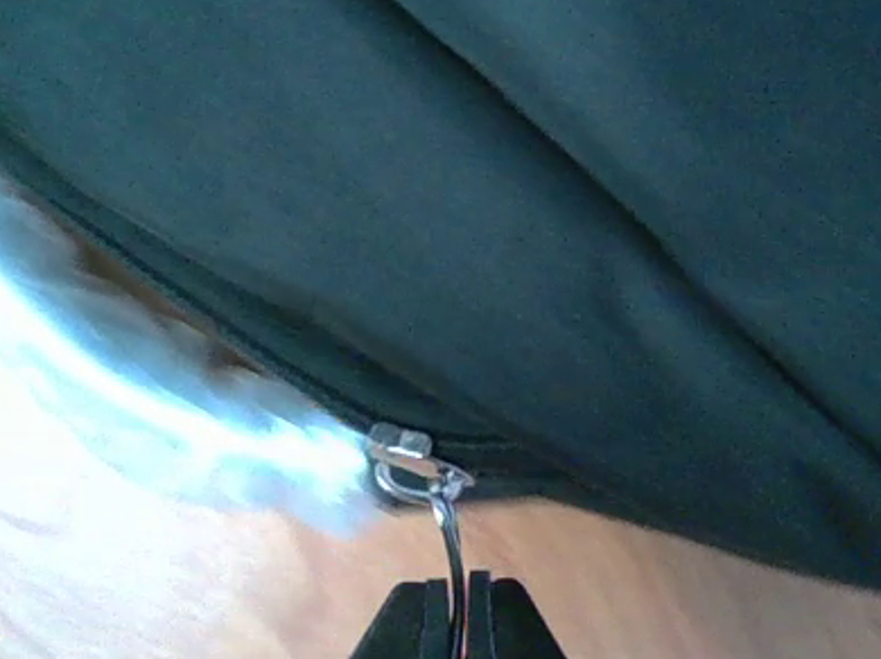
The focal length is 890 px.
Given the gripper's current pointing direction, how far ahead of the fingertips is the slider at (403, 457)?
3.9 centimetres

